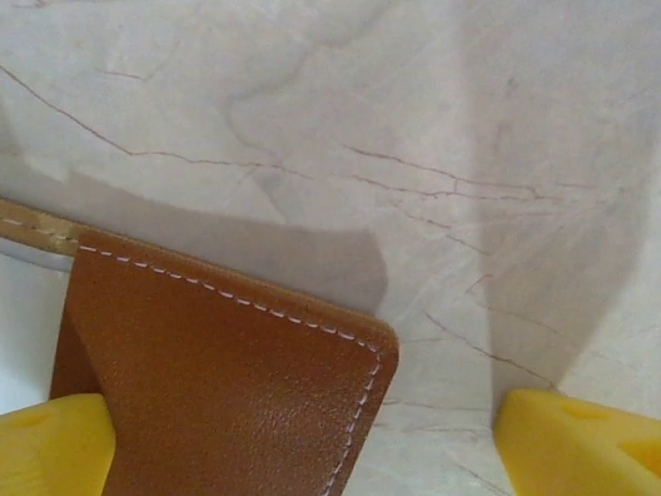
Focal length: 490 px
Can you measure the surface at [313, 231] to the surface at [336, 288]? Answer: 1.1 cm
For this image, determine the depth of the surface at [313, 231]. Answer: 8.3 cm
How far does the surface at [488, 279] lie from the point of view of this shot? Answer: 8.6 cm
